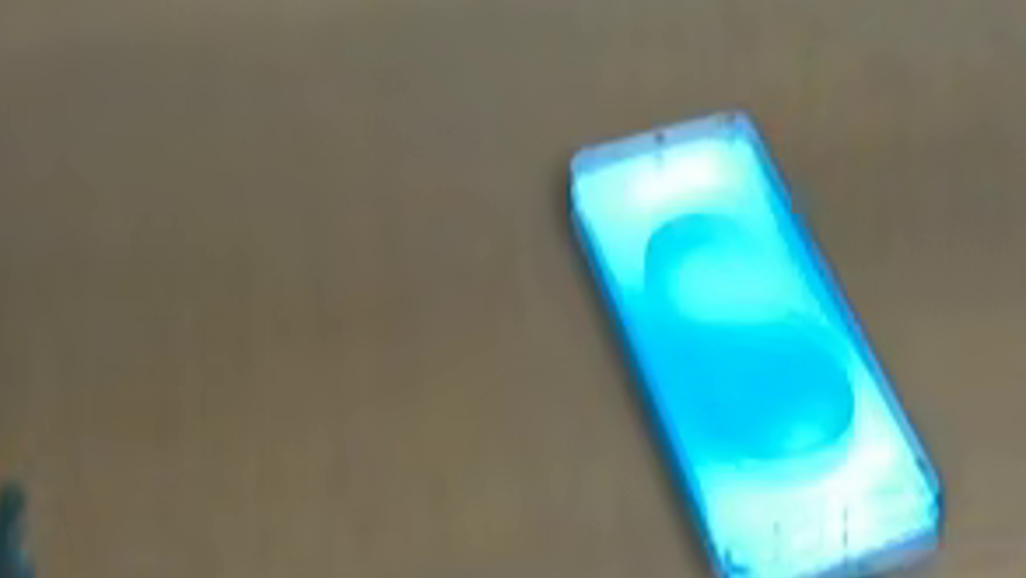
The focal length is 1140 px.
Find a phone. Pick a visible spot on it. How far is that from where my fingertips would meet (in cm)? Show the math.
Where the fingertips would meet: pixel (557, 576), depth ~ 9.5 cm
Phone: pixel (789, 439), depth ~ 36.2 cm
Ahead = object depth - fingertip depth = 36.2 - 9.5 = 26.7 cm
Right of the fingertips ~ 7.1 cm
Down from the fingertips ~ 5.1 cm
Distance = sqrt(ahead**2 + right**2 + down**2) = sqrt(26.7**2 + 7.1**2 + 5.1**2) = 28.1 cm
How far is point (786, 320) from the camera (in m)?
0.39
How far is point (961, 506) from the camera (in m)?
0.36
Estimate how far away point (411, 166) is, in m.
0.42
